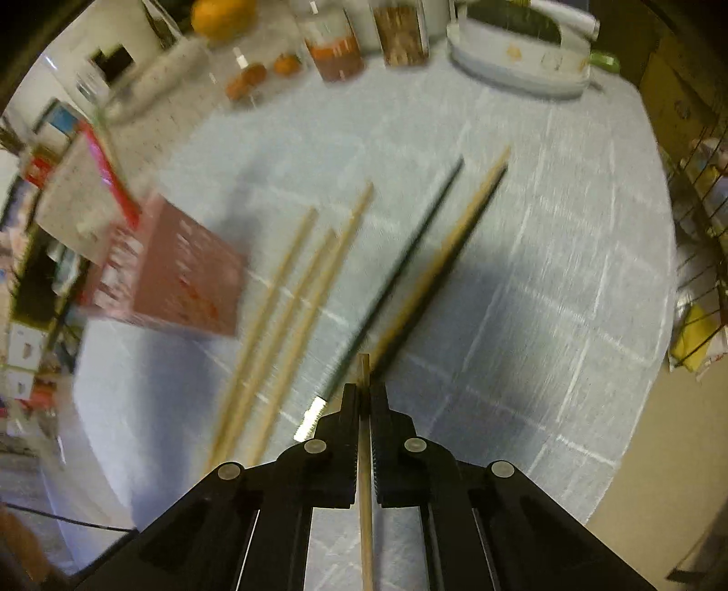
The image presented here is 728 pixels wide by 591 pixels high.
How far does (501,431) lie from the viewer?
13.9cm

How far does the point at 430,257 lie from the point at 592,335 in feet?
0.393

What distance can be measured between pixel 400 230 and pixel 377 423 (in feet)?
0.436

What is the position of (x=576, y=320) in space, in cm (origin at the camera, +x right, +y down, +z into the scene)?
(13.2, 0.1, 14.0)

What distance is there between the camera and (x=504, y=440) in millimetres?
137

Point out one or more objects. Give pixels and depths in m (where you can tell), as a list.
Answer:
- pink basket (178,277): 0.137 m
- light wooden chopstick (364,478)

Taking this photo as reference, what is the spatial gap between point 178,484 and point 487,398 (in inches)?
10.50

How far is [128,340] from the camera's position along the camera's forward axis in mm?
233

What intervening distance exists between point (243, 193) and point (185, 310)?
0.466 ft

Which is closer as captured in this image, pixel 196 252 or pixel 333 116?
pixel 196 252

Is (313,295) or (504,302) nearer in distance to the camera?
(504,302)

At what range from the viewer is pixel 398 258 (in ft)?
0.581

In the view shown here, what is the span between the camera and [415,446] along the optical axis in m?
0.078

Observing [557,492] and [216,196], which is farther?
[216,196]

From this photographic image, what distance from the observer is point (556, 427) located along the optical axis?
130mm

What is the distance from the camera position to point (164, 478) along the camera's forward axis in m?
0.186

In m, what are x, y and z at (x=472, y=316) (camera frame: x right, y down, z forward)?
(0.063, -0.002, 0.158)

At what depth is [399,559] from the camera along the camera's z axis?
132 millimetres
